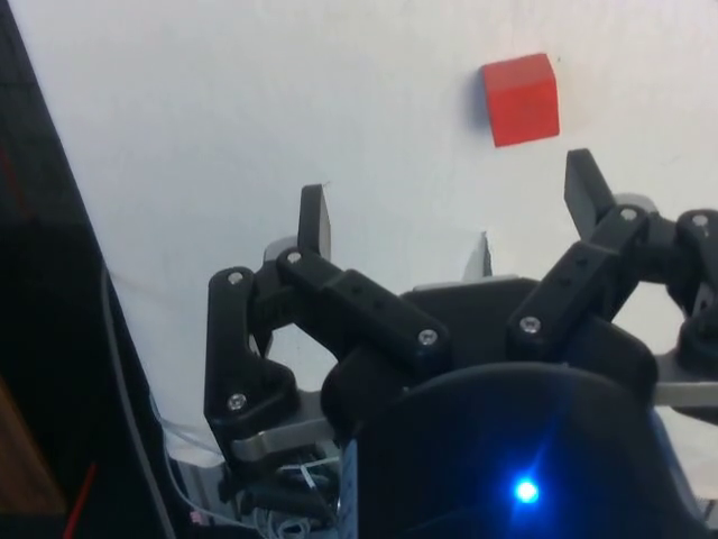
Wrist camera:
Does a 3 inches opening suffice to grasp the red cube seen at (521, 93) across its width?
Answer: Yep
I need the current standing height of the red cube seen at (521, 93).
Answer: 2.0 inches
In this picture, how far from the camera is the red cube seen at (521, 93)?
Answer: 19.9 inches
